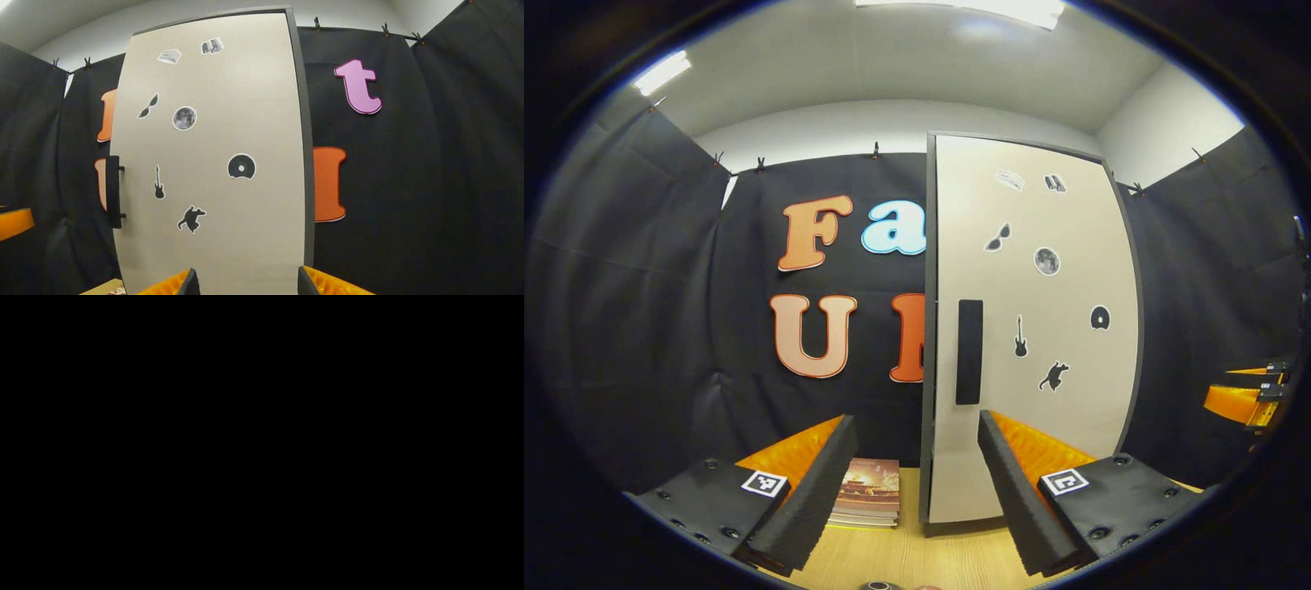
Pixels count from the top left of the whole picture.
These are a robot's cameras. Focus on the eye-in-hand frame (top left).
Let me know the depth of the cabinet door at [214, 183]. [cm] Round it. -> Looks like 34 cm.
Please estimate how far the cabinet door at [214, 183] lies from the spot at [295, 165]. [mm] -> They're about 127 mm apart.
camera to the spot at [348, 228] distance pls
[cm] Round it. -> Roughly 70 cm from the viewpoint.
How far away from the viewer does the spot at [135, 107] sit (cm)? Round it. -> It's roughly 38 cm from the lens.
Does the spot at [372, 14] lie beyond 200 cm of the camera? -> no
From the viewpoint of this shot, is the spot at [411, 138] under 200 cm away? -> yes
